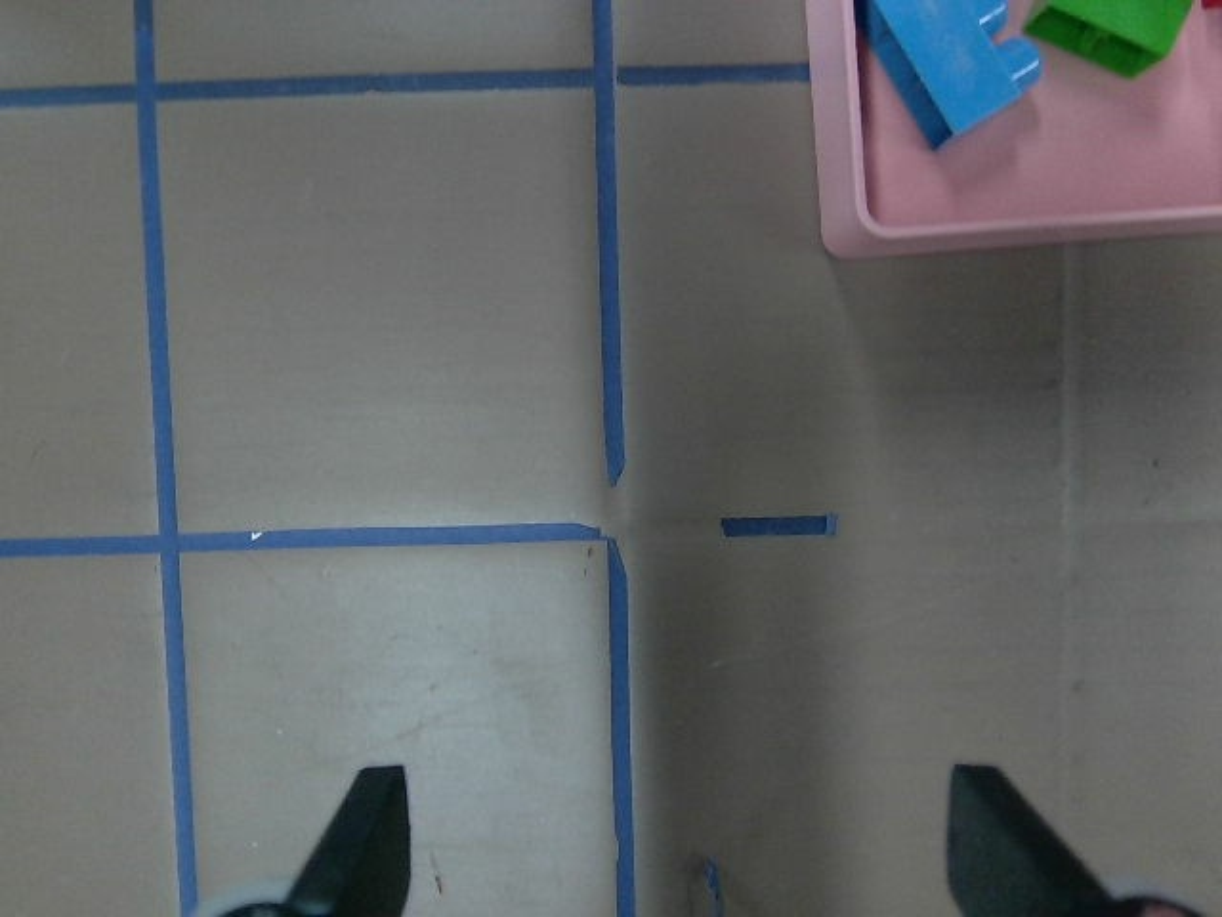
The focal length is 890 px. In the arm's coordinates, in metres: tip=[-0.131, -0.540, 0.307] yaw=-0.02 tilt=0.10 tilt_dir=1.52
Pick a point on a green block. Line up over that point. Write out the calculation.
Green block: pixel (1127, 37)
Spot straight below the gripper: (642, 563)
Gap right in the image ≈ 0.242 m
Gap up in the image ≈ 0.258 m
Image right, in the arm's axes = (cos(yaw), sin(yaw)) = (cos(-0.02), sin(-0.02)) = (1.000, -0.020)
Image up, in the arm's axes = (-sin(yaw), cos(yaw)) = (0.020, 1.000)
Move = gap right · image right + gap up · image up = 0.242 · (1.000, -0.020) + 0.258 · (0.020, 1.000) = (0.247, 0.253) m
Goal = tip + move = (-0.131, -0.540) + (0.247, 0.253) = (0.116, -0.287) m
Length of the move = √(0.247² + 0.253²) = 0.354 m
Lined up to begin with (within 0.02 m)? 0.354 ≥ 0.02, so no
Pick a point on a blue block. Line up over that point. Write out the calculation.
Blue block: pixel (957, 77)
Spot straight below the gripper: (642, 563)
Gap right in the image ≈ 0.156 m
Gap up in the image ≈ 0.238 m
Image right, in the arm's axes = (cos(yaw), sin(yaw)) = (cos(-0.02), sin(-0.02)) = (1.000, -0.020)
Image up, in the arm's axes = (-sin(yaw), cos(yaw)) = (0.020, 1.000)
Move = gap right · image right + gap up · image up = 0.156 · (1.000, -0.020) + 0.238 · (0.020, 1.000) = (0.161, 0.235) m
Goal = tip + move = (-0.131, -0.540) + (0.161, 0.235) = (0.030, -0.305) m
Length of the move = √(0.161² + 0.235²) = 0.285 m
Lined up to begin with (within 0.02 m)? 0.285 ≥ 0.02, so no
